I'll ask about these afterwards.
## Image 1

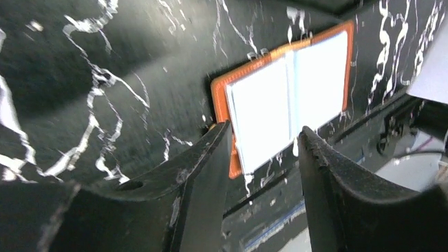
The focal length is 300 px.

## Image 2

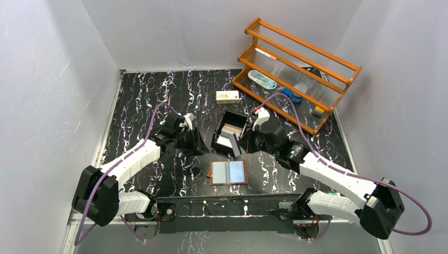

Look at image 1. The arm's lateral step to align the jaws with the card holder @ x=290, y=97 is 2 cm to the right.
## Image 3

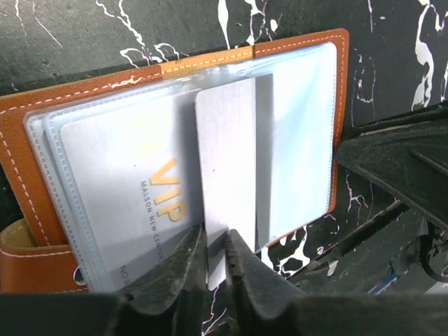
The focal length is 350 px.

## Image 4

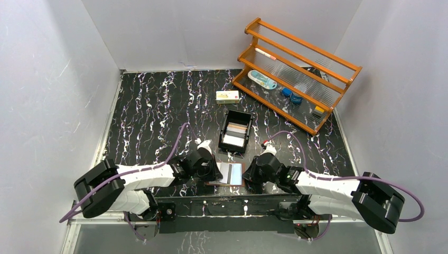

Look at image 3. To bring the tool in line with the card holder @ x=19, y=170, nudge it left.
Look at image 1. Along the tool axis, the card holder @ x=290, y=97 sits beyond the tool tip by 8 cm.
